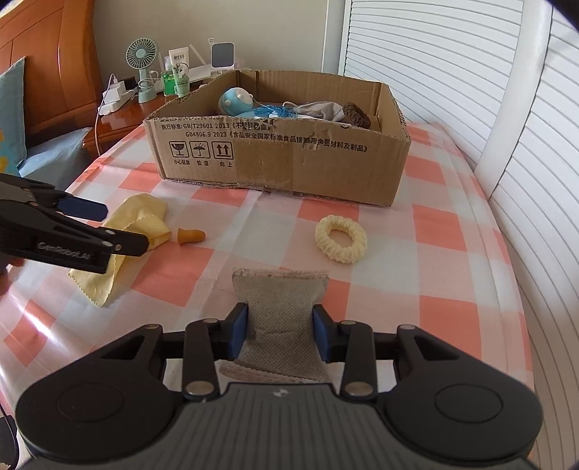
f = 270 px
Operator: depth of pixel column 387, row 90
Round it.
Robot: Around 32 cm.
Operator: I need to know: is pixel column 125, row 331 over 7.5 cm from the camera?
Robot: Yep
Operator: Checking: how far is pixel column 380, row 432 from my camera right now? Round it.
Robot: Roughly 4 cm from the viewpoint.
